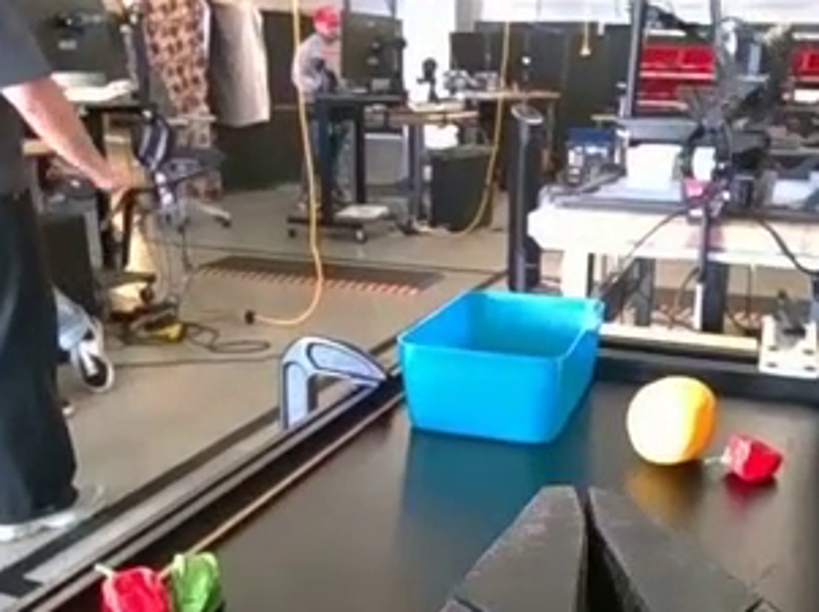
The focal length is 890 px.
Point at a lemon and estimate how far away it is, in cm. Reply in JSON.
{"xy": [670, 422], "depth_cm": 56.4}
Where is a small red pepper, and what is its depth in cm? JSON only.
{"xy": [755, 458], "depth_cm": 55.5}
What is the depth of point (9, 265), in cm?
187.7
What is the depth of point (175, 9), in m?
4.153
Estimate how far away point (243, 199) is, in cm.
502.3
